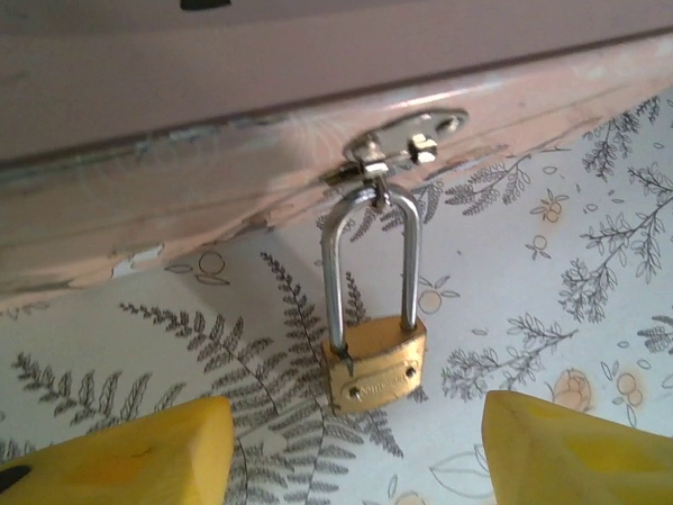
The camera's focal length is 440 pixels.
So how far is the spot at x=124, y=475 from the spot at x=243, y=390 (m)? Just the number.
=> 0.059
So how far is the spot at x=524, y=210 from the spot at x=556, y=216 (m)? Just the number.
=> 0.015
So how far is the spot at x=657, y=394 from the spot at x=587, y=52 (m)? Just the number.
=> 0.157
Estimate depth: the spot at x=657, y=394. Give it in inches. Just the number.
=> 6.5
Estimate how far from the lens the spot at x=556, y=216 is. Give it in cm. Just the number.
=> 16.9
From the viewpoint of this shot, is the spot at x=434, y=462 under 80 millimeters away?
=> No
